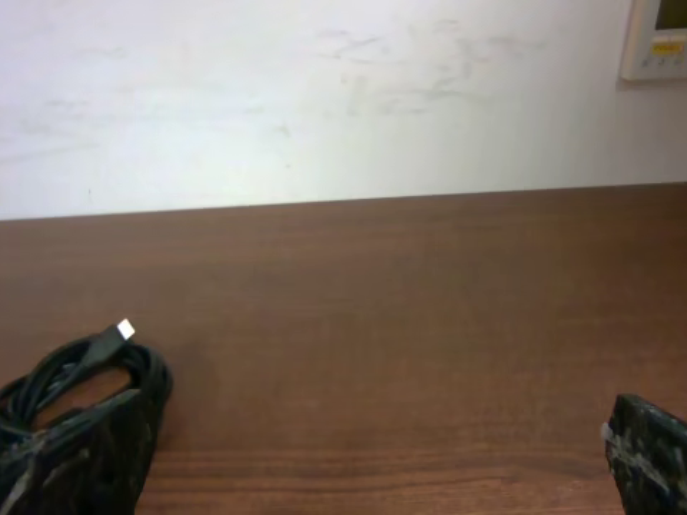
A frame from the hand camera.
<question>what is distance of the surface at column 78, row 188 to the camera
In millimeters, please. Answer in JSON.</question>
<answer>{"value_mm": 632}</answer>
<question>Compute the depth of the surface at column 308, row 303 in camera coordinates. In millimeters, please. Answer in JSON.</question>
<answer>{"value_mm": 430}</answer>
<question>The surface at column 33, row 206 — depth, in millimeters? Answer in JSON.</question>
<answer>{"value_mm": 647}</answer>
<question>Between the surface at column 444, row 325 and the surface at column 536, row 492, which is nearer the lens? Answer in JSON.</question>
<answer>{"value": "surface at column 536, row 492"}</answer>
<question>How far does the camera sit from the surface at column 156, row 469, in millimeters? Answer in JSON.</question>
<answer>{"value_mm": 292}</answer>
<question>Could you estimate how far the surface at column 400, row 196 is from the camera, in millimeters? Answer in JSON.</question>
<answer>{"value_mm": 625}</answer>
